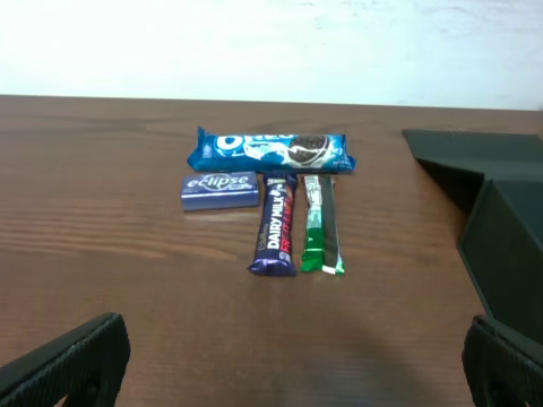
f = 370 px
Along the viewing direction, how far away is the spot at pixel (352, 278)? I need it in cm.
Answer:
31.4cm
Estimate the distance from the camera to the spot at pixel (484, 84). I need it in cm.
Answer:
59.3cm
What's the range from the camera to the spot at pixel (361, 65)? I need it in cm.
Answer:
59.3cm
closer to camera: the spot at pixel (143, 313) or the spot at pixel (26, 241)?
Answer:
the spot at pixel (143, 313)
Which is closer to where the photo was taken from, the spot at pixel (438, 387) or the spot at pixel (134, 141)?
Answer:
the spot at pixel (438, 387)
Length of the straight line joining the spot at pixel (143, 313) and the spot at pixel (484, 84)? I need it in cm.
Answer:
61.9cm
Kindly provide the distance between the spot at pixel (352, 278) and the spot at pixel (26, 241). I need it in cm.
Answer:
30.4cm
